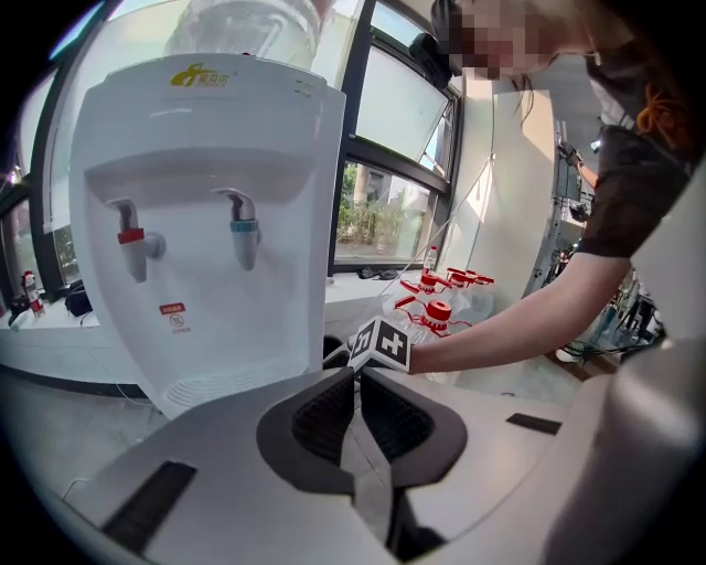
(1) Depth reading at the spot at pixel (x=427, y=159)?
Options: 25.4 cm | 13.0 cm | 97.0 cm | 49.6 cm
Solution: 97.0 cm
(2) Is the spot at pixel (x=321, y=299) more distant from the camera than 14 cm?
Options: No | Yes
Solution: Yes
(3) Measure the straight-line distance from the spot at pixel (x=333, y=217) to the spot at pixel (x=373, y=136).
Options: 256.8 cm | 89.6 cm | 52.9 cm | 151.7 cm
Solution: 52.9 cm
